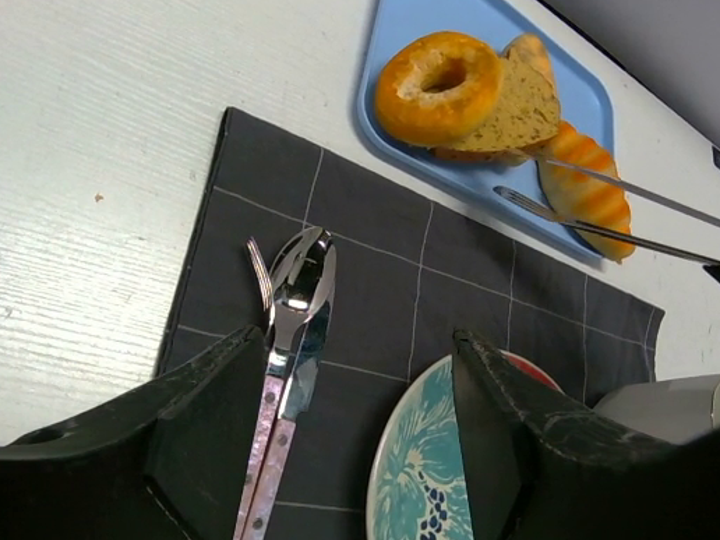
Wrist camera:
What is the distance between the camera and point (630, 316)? approximately 21.4 inches
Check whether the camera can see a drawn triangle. nope
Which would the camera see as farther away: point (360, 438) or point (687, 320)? point (687, 320)
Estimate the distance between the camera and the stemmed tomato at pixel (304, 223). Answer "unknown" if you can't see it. unknown
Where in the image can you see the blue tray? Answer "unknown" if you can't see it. (415, 7)
